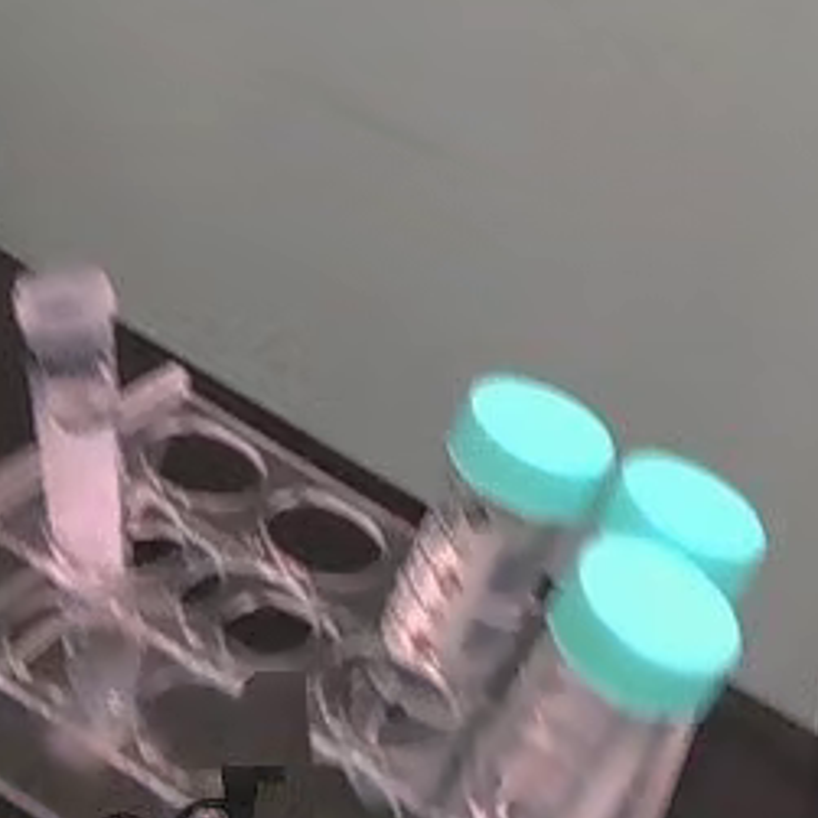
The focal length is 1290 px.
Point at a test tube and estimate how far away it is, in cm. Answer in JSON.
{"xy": [76, 412], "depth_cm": 25.2}
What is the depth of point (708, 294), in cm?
77.5
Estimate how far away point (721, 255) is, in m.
0.76
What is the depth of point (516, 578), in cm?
27.8
